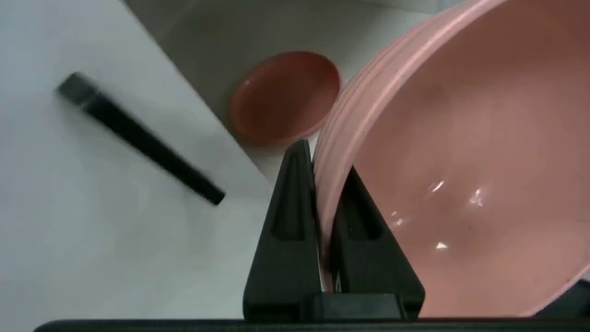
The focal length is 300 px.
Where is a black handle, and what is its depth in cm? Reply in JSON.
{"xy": [138, 138], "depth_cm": 13.4}
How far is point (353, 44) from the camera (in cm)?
47.6
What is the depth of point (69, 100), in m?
0.12
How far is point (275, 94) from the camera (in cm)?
44.0
